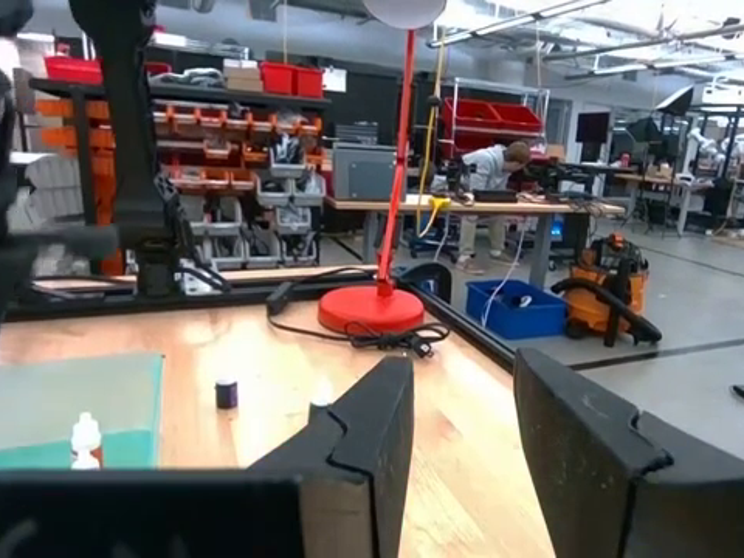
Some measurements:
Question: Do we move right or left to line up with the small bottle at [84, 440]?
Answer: Left!

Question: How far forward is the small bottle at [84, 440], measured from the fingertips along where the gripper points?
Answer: 7.3 in or so.

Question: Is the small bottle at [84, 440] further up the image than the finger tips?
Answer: No.

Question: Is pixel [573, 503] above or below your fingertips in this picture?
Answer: Pixel [573, 503] appears below the fingertips in the picture.

